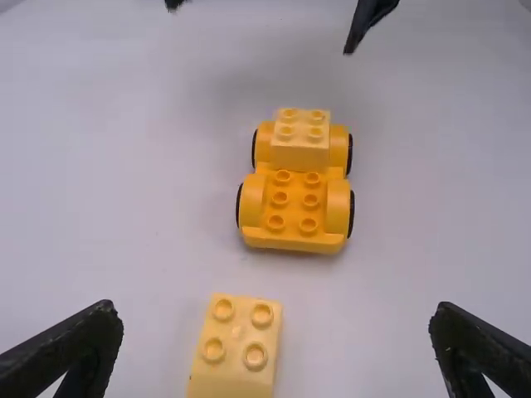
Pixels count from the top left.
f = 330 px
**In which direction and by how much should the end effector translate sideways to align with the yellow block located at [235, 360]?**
Maybe 0.015 m left.

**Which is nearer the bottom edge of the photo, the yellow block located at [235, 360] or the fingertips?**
The yellow block located at [235, 360] is nearer the bottom of the photo than the fingertips.

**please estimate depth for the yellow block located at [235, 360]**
0.125 m or so.

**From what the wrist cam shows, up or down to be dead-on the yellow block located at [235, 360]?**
Needs to go down.

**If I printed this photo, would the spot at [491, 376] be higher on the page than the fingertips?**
No.

